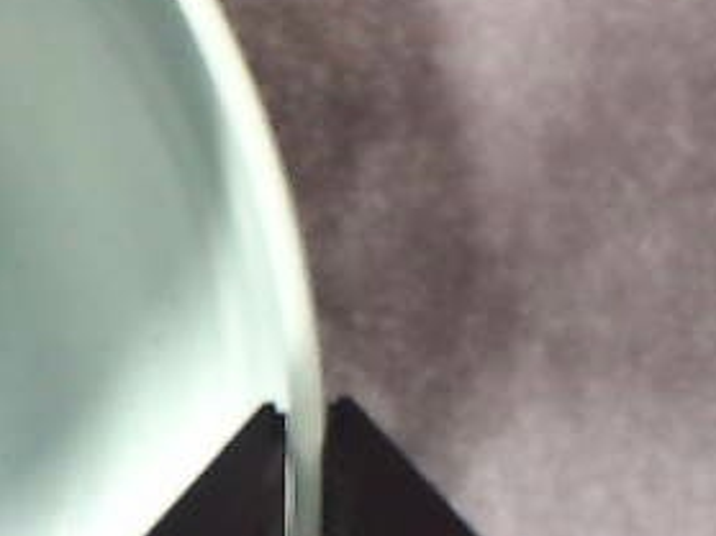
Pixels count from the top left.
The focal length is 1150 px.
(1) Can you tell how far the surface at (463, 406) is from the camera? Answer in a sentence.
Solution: The distance from the camera to the surface at (463, 406) is 5.5 inches.
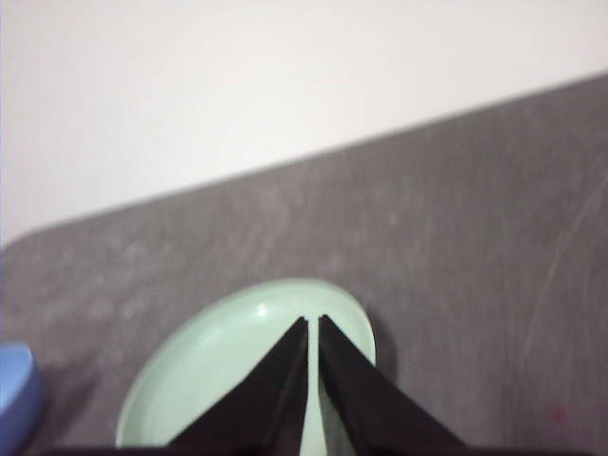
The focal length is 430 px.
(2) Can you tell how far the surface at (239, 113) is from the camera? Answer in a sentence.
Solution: The distance from the camera to the surface at (239, 113) is 28.8 inches.
